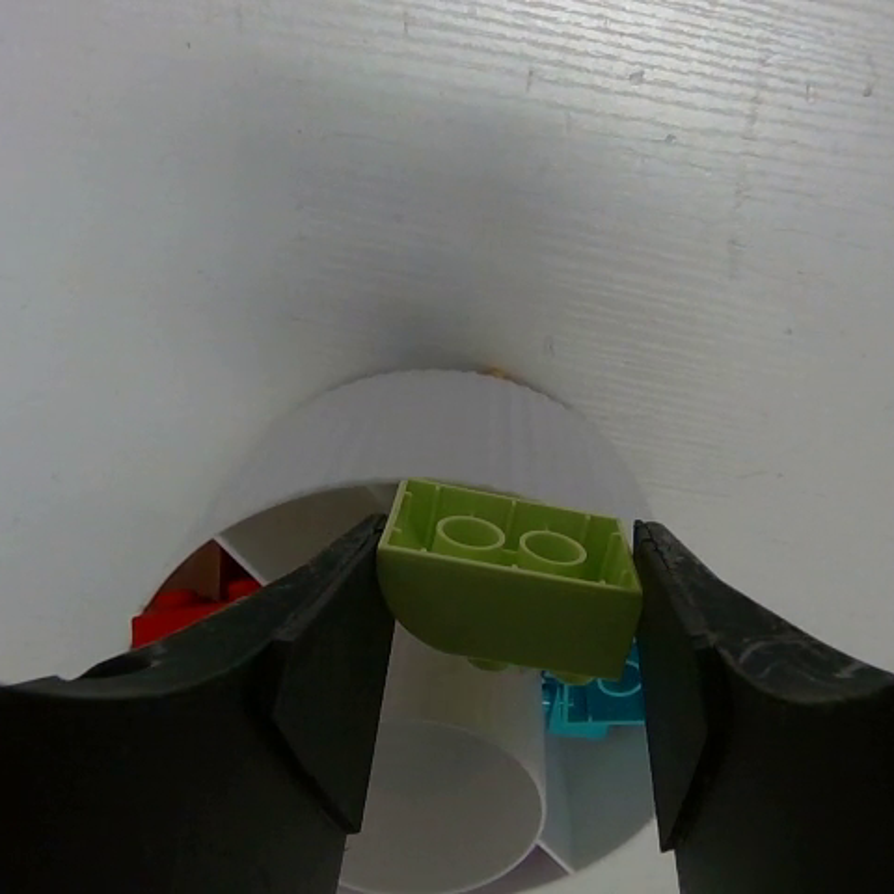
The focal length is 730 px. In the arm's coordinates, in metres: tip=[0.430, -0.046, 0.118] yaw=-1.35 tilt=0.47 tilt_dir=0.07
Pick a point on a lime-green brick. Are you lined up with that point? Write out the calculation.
Lime-green brick: pixel (496, 578)
Spot straight below the gripper: (516, 536)
Gap right in the picture ≈ -0.004 m
Gap up in the picture ≈ 0.006 m (measured in the arm's xy plane; from this camera angle, the point appears below the landing spot)
Picture right, in the arm's axes = (cos(yaw), sin(yaw)) = (cos(-1.35), sin(-1.35)) = (0.219, -0.976)
Picture up, in the arm's axes = (-sin(yaw), cos(yaw)) = (0.976, 0.219)
Move = gap right · picture right + gap up · picture up = -0.004 · (0.219, -0.976) + 0.006 · (0.976, 0.219) = (0.005, 0.005) m
Goal = tip + move = (0.430, -0.046) + (0.005, 0.005) = (0.435, -0.041) m
Distance to move = √(0.005² + 0.005²) = 0.007 m
Lined up (within 0.02 m)? 0.007 < 0.02, so yes
